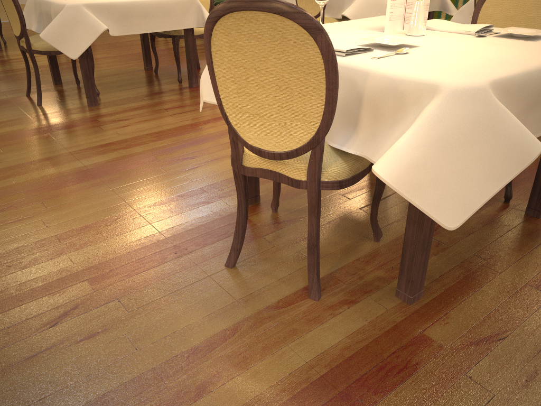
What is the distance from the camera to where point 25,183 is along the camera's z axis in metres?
2.46

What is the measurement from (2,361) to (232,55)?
1124 mm

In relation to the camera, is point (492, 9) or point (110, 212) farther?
point (492, 9)

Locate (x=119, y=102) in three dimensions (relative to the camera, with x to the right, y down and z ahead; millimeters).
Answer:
(-1223, -816, 3799)

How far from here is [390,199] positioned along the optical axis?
2253 mm

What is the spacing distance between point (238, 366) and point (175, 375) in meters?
0.18

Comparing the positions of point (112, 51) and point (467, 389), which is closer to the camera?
point (467, 389)

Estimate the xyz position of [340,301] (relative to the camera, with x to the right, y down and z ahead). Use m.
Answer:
(0.24, 0.34, 1.60)

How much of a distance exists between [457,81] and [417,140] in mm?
194

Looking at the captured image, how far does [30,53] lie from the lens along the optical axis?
11.8ft

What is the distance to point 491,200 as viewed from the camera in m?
2.24

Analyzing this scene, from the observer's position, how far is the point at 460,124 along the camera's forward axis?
3.86 feet

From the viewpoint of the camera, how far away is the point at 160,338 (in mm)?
1454

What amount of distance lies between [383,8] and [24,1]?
463 cm

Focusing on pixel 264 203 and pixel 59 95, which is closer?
pixel 264 203

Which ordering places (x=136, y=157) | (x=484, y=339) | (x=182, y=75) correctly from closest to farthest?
(x=484, y=339) → (x=136, y=157) → (x=182, y=75)

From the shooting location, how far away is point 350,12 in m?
4.17

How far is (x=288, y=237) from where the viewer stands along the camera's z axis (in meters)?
1.97

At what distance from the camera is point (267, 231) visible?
2.01 meters

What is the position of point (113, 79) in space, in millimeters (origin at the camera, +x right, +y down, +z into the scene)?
(-1505, -1185, 4500)

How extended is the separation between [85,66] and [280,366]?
303cm

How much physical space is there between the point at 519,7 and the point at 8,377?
2622 millimetres

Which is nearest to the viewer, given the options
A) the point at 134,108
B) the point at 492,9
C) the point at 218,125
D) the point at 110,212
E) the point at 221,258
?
the point at 221,258
